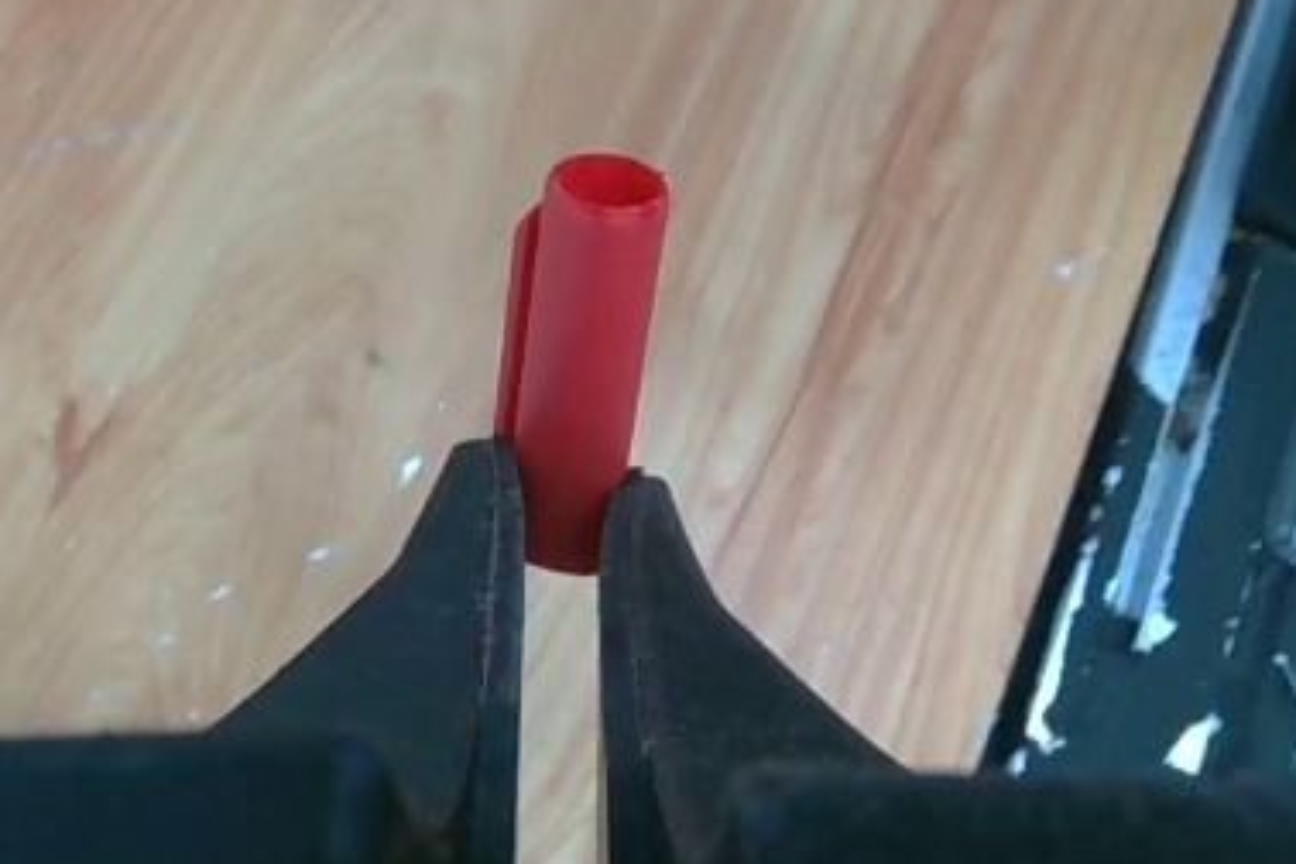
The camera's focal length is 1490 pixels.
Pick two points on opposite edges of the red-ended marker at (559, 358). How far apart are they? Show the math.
True size ≈ 1.3 cm
Endpoints: (503, 350), (642, 370)
Apparent size = sqrt((642 - 503)^2 + (370 - 350)^2) = 140 px
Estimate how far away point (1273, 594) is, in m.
0.34
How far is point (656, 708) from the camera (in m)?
0.09
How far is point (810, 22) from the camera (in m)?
0.37
